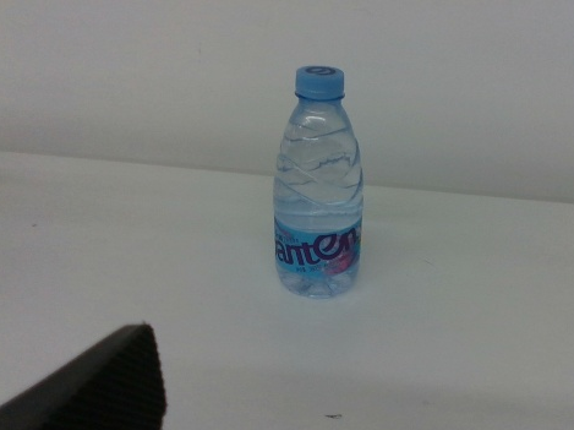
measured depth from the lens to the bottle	35.7 cm.
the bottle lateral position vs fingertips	Left by 3.2 cm.
